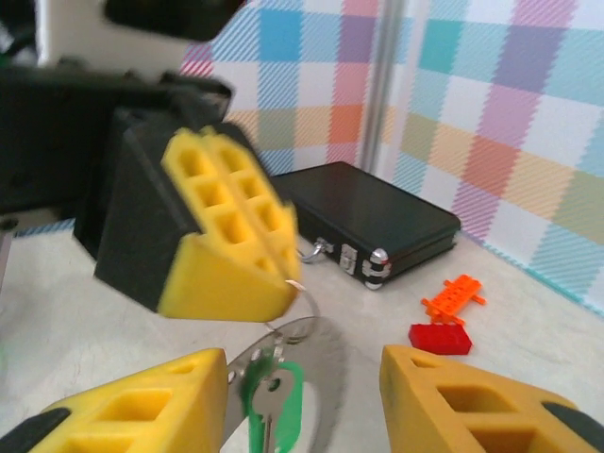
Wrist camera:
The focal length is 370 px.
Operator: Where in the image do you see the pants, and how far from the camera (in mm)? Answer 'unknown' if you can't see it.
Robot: unknown
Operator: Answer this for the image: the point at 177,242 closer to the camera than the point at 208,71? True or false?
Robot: true
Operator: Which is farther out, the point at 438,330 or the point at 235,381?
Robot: the point at 438,330
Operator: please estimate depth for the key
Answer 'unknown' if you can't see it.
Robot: approx. 121 millimeters
